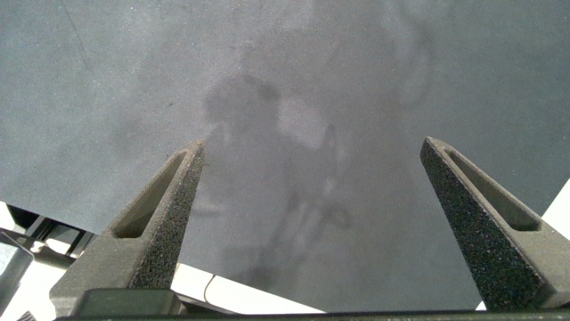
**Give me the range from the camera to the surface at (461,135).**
11.3 in

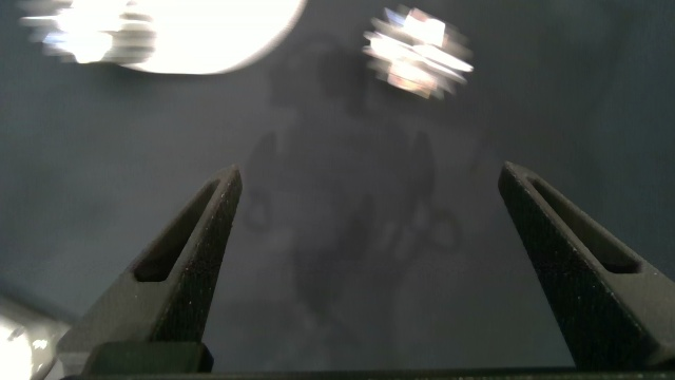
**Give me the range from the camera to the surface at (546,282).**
3.8 in

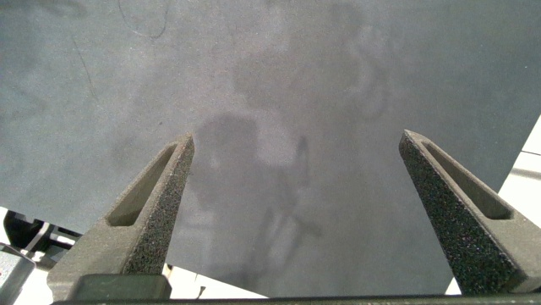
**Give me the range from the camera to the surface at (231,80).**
11.1 in

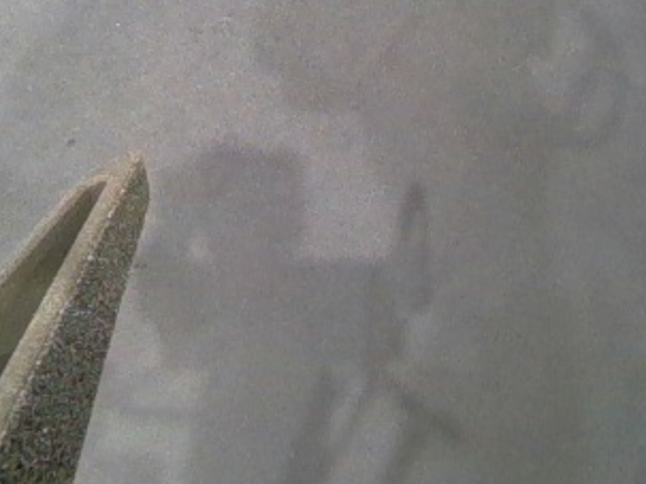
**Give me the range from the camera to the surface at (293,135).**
11.9 in

